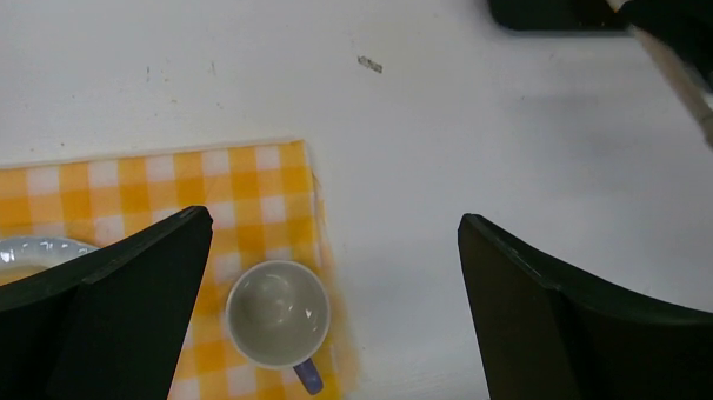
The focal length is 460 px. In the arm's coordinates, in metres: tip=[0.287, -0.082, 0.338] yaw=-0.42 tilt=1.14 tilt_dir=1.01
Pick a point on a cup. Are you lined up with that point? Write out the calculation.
Cup: at (278, 301)
Where the gripper would land if lowered straight down: (249, 257)
Offset right in the image ≈ 0.025 m
Offset up in the image ≈ -0.040 m
Image right, in the arm's axes = (cos(yaw), sin(yaw)) = (cos(-0.42), sin(-0.42)) = (0.913, -0.408)
Image up, in the arm's axes = (-sin(yaw), cos(yaw)) = (0.408, 0.913)
Move = offset right * image right + offset up * image up = 0.025 * (0.913, -0.408) + (-0.040) * (0.408, 0.913) = (0.007, -0.047) m
Goal = tip + move = (0.287, -0.082) + (0.007, -0.047) = (0.294, -0.129) m
Length of the move = sqrt(0.007^2 + (-0.047)^2) = 0.048 m
Lined up (within 0.02 m)? 0.048 >= 0.02, so no
